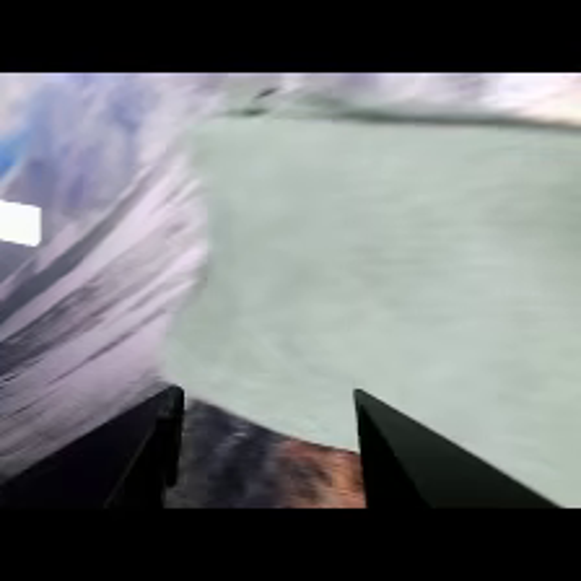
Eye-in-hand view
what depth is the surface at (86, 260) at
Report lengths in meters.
In camera coordinates, the surface at (86, 260) has a depth of 0.481 meters.
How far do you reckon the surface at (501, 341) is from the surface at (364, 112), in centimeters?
From the surface at (501, 341) to the surface at (364, 112) it is 14.2 centimeters.
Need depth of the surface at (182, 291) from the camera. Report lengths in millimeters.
The distance from the camera to the surface at (182, 291) is 429 millimeters.
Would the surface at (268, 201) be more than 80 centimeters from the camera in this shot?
no
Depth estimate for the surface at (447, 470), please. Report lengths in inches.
The surface at (447, 470) sits 5.3 inches from the camera.
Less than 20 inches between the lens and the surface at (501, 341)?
yes
